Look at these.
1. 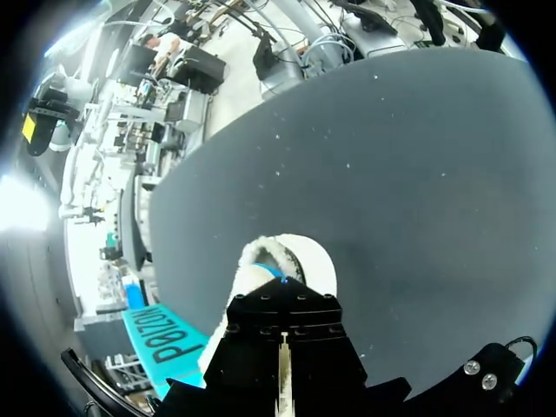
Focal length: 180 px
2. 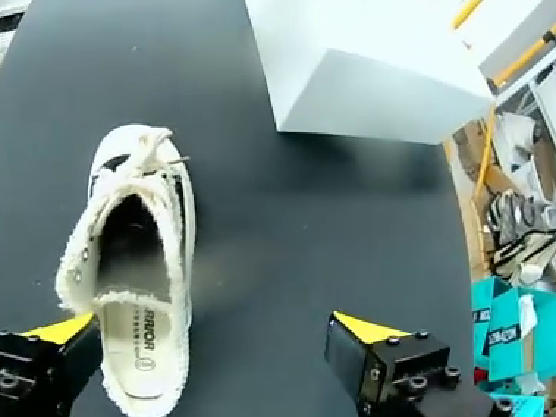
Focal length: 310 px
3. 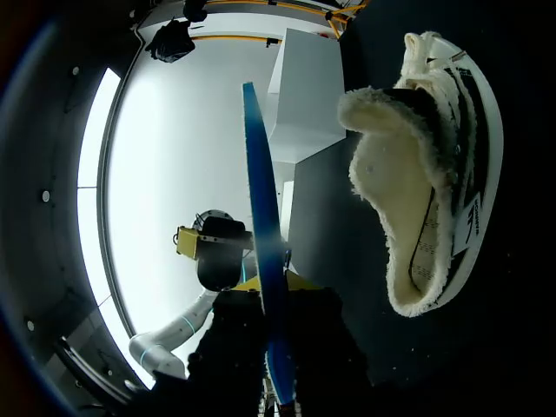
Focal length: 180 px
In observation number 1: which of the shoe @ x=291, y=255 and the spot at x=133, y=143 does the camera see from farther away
The spot at x=133, y=143.
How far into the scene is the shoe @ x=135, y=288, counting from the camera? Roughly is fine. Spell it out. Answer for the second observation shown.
Twenty centimetres.
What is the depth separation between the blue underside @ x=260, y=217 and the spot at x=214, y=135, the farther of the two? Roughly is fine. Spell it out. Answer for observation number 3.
One hundred thirty centimetres.
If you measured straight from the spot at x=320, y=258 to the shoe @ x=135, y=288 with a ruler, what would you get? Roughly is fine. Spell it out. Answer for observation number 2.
Twenty centimetres.
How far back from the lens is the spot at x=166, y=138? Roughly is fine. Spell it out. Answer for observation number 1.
One hundred sixty-seven centimetres.
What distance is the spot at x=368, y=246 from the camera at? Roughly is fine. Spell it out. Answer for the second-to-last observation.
Thirty-six centimetres.
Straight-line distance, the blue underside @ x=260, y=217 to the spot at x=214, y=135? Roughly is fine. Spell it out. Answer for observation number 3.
One hundred fifty-three centimetres.
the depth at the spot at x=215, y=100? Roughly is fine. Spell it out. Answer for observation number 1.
One hundred sixty centimetres.
